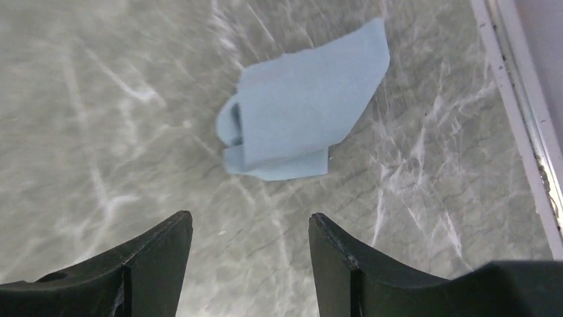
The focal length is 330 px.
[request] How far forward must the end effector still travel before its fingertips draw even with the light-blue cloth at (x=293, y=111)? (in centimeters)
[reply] 5.6 cm
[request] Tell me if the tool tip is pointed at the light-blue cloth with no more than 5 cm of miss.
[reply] yes
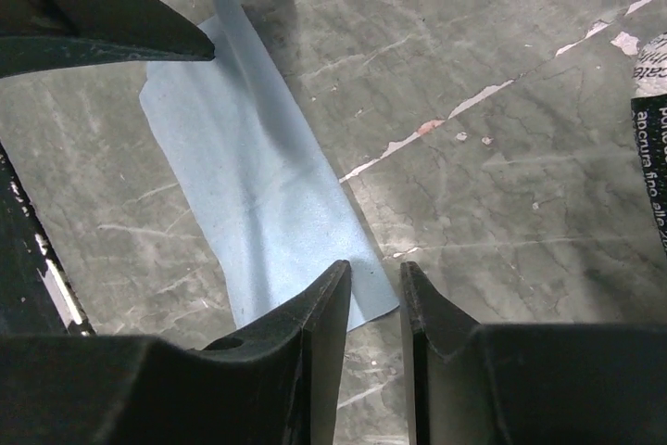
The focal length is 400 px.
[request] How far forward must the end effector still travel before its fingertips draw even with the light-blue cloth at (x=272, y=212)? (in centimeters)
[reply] 2.7 cm
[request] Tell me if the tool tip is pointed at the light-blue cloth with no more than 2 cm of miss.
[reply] no
